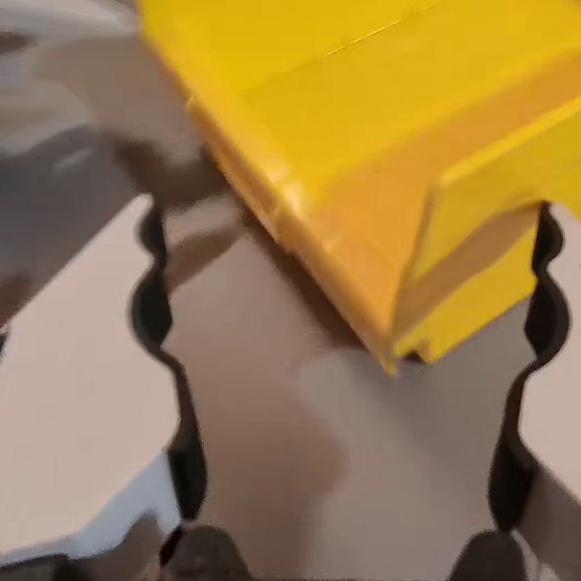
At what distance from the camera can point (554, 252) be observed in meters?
0.104

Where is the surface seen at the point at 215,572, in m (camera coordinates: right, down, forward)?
(-0.007, 0.028, 0.061)

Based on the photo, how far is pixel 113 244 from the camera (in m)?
0.112

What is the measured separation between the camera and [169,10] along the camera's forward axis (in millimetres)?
250

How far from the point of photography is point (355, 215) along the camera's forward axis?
0.780 feet

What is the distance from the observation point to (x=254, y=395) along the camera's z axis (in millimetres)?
206

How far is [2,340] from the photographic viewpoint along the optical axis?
0.303 ft

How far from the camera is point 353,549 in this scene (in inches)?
6.75

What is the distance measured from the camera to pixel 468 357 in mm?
196

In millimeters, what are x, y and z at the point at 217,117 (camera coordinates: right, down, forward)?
(-26, -65, 208)

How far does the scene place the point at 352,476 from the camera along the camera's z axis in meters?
0.183
